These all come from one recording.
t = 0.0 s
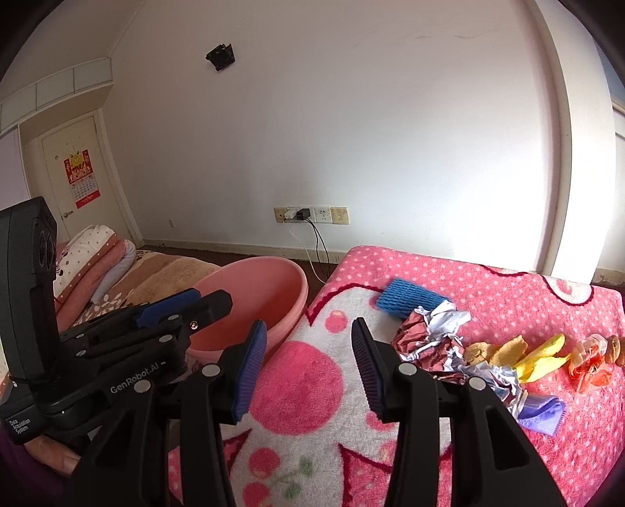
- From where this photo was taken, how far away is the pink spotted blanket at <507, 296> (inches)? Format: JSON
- {"result_in": 9.6}
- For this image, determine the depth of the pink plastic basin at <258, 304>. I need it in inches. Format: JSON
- {"result_in": 17.9}
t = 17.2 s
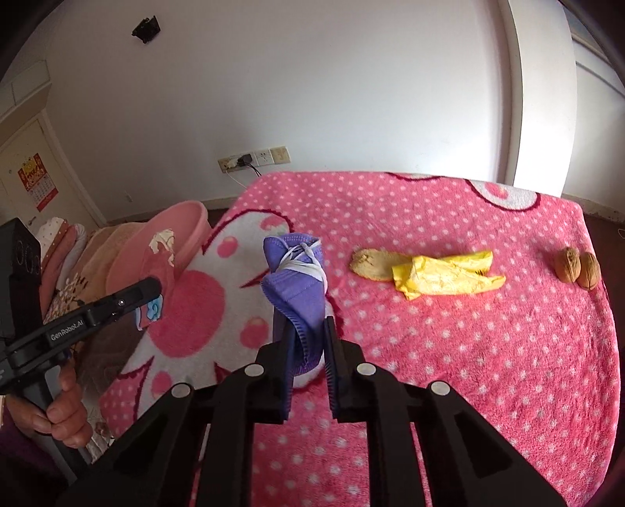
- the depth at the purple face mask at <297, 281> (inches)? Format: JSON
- {"result_in": 4.8}
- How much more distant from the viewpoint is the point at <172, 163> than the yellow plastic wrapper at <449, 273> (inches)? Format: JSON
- {"result_in": 43.4}
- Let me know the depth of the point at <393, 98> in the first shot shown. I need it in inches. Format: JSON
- {"result_in": 28.0}
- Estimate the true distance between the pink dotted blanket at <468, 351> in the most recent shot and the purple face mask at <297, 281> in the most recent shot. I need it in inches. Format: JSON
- {"result_in": 5.5}
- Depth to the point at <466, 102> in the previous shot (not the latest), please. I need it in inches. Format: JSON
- {"result_in": 22.9}
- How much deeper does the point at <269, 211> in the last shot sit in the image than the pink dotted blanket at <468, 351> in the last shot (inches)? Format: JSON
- {"result_in": 7.0}
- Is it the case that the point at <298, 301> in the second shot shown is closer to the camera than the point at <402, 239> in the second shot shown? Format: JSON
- {"result": true}
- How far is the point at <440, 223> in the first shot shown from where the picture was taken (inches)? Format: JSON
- {"result_in": 35.9}
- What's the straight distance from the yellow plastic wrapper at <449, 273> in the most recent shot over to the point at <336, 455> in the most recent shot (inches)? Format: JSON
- {"result_in": 6.0}
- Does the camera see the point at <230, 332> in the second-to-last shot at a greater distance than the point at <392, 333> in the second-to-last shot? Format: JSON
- {"result": true}
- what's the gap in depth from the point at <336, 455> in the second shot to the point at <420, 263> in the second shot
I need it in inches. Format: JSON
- {"result_in": 1.5}
